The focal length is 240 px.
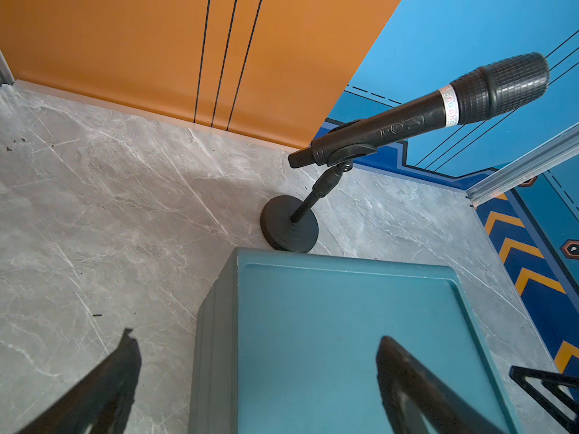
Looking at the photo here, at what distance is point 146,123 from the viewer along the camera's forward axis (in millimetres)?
428

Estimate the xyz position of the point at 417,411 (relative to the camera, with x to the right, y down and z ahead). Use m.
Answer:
(0.042, 0.060, 0.087)

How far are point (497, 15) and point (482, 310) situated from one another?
0.516 m

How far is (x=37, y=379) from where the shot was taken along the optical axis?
0.228 m

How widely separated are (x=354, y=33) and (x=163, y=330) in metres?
0.510

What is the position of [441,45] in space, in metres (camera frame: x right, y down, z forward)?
(0.260, -0.280, 0.453)

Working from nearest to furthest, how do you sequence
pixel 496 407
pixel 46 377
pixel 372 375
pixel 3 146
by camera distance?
pixel 372 375
pixel 496 407
pixel 46 377
pixel 3 146

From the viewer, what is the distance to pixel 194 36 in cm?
37.6

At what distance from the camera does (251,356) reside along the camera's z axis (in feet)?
0.436

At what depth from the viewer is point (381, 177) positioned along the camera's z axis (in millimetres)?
662

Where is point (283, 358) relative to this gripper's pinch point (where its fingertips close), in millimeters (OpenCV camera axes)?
(7, 27, 45)

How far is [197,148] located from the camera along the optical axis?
0.453 meters

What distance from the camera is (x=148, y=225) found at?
13.70 inches

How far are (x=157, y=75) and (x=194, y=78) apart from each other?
67 millimetres

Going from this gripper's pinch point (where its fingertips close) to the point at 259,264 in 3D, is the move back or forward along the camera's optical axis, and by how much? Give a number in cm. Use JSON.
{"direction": "forward", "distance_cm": 6.0}

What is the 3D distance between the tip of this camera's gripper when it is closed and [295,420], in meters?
0.063

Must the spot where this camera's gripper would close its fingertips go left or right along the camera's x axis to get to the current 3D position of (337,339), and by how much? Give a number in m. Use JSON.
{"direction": "right", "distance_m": 0.040}

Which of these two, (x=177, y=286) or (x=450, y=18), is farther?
(x=450, y=18)

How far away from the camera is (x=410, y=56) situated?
0.461 meters

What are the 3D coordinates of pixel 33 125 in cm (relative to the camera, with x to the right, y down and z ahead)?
(-40.7, -13.6, 33.7)

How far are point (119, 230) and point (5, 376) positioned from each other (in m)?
0.180

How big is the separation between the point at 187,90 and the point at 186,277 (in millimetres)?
334

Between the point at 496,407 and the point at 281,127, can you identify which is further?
the point at 281,127

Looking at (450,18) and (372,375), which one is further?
(450,18)

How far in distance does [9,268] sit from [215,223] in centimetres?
25.9

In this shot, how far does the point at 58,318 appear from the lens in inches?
10.04

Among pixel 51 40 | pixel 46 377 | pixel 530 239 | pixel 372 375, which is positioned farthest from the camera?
pixel 530 239
